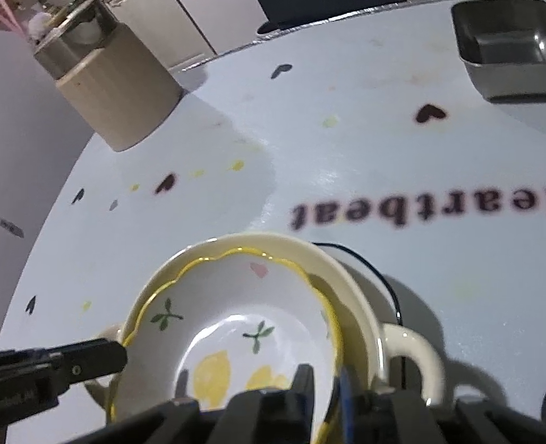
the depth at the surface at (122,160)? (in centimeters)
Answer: 55.9
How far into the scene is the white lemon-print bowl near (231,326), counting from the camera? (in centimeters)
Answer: 22.1
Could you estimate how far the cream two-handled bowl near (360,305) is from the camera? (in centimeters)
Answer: 16.4
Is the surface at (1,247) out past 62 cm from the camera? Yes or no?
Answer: Yes
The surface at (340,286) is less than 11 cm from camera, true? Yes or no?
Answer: No
